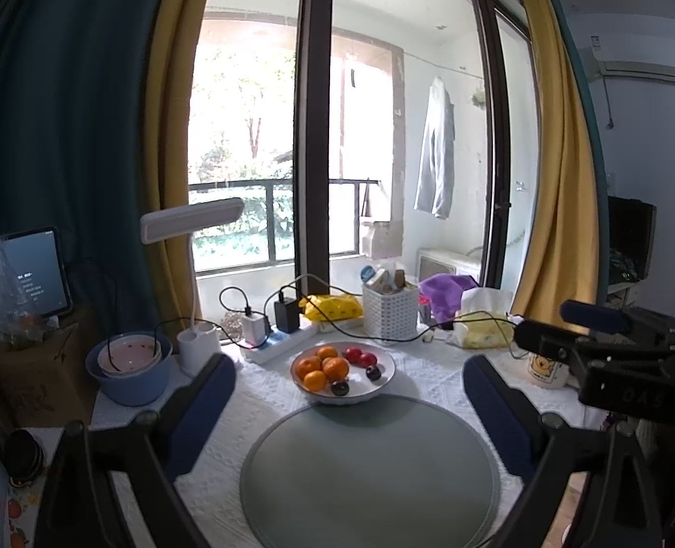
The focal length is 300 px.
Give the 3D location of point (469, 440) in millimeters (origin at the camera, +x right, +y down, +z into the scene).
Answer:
(179, 228, 324)

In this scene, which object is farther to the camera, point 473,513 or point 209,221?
point 209,221

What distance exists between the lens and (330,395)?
17.08 inches

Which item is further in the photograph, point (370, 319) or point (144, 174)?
point (370, 319)

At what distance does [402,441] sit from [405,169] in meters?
2.323

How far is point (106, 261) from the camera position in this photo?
436 mm

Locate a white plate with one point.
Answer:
(387,375)

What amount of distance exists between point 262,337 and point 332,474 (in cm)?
32.3

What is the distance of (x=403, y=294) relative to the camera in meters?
0.581

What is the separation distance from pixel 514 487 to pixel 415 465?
0.438ft

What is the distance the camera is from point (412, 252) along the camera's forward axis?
8.445ft

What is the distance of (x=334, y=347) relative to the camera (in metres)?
0.559

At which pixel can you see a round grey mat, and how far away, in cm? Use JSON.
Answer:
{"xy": [368, 495], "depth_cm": 26.1}

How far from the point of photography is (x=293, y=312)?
610 mm

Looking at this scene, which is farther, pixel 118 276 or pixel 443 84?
pixel 443 84

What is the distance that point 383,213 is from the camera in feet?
8.069

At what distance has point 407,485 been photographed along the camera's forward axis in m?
0.268

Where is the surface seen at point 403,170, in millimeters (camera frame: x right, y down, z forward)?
(546, -873, 2324)

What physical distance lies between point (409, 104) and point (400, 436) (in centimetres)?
238.9
